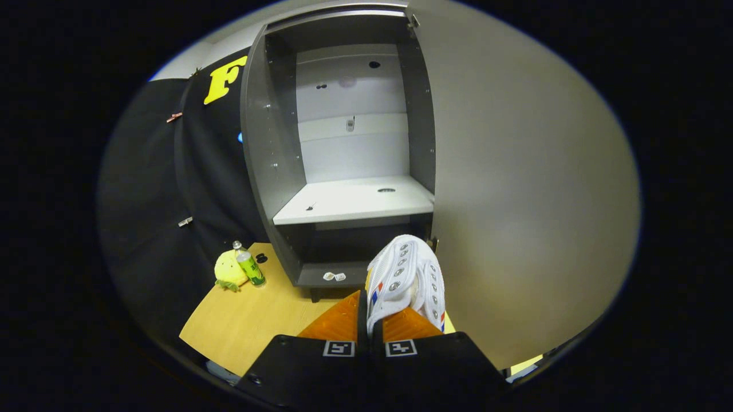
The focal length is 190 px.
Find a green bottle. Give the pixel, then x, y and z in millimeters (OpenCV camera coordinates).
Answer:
[249,265], at (-371, 184, 468)

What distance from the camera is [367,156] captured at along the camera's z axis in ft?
1.88

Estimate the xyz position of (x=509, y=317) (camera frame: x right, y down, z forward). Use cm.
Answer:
(16.8, 14.5, 14.4)

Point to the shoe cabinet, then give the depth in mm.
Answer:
[343,165], 583 mm

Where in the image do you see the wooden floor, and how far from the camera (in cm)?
(252, 320), 37.3 cm

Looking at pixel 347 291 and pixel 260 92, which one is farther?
pixel 347 291

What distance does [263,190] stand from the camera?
0.32 metres

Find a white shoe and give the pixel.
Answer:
(407, 277)

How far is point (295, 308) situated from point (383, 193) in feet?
1.45

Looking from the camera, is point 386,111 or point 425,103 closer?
point 425,103

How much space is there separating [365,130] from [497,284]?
0.56 metres

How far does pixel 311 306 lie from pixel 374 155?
1.828ft

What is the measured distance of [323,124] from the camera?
51.3cm

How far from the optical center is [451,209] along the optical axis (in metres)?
0.30

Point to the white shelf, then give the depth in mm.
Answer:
[355, 201], 408 mm

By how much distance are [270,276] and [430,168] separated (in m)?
0.64

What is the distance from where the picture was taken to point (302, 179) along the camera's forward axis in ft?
1.81

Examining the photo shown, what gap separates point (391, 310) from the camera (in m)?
0.11

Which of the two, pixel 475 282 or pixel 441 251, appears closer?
pixel 475 282

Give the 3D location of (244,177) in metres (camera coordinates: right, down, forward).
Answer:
(-0.552, -0.180, 0.674)

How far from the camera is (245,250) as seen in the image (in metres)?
0.48

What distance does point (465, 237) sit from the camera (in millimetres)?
263
